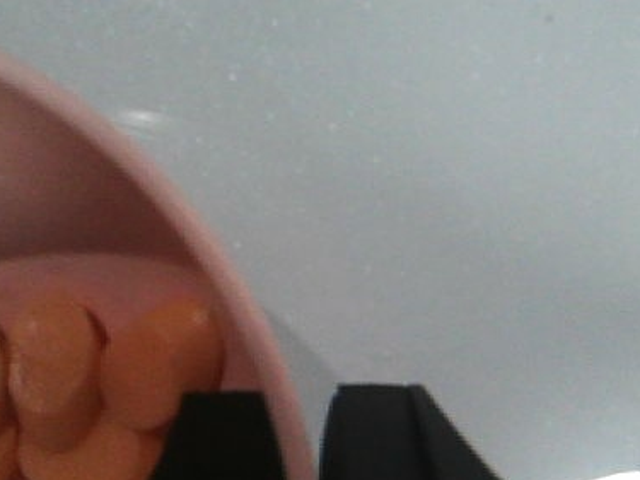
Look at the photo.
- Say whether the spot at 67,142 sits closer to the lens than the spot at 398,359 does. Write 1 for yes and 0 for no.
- 1
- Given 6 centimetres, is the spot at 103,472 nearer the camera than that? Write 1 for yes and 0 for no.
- 0
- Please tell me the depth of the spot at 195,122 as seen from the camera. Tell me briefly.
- Looking through the camera, the spot at 195,122 is about 14.3 centimetres away.
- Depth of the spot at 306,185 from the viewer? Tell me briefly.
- The camera is separated from the spot at 306,185 by 14.3 centimetres.
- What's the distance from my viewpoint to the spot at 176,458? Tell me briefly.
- In this image, the depth of the spot at 176,458 is roughly 9.5 centimetres.
